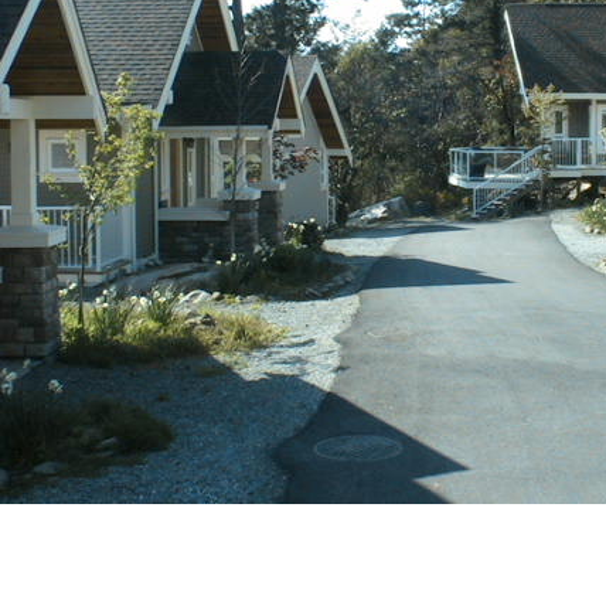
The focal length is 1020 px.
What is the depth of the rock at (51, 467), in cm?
695.3
